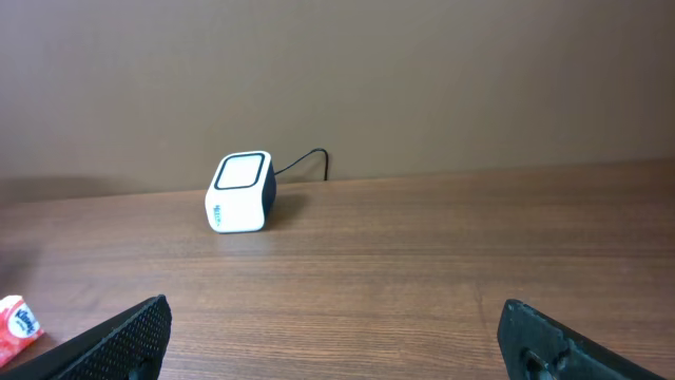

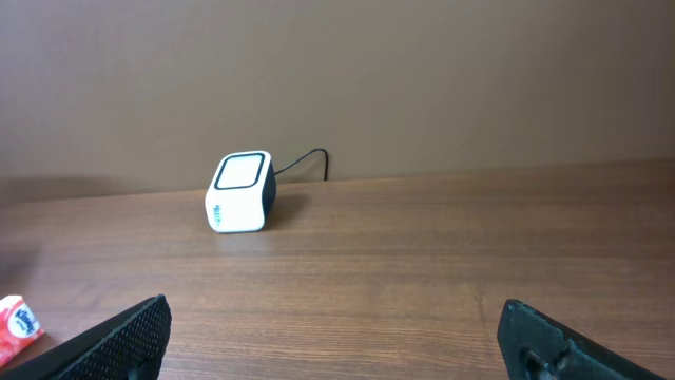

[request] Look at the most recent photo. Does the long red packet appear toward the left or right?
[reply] Left
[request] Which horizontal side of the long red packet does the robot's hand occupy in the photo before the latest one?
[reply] Right
